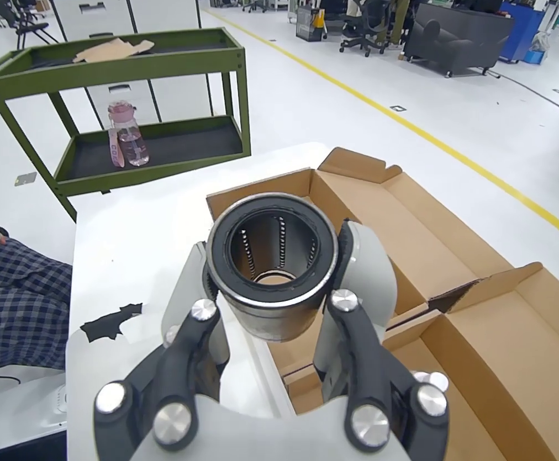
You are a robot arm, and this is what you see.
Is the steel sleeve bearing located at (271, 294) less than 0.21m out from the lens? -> Yes.
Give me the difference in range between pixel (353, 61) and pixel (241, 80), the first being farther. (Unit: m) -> 2.71
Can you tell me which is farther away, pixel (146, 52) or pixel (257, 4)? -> pixel (257, 4)
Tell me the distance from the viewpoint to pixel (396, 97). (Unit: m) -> 2.64
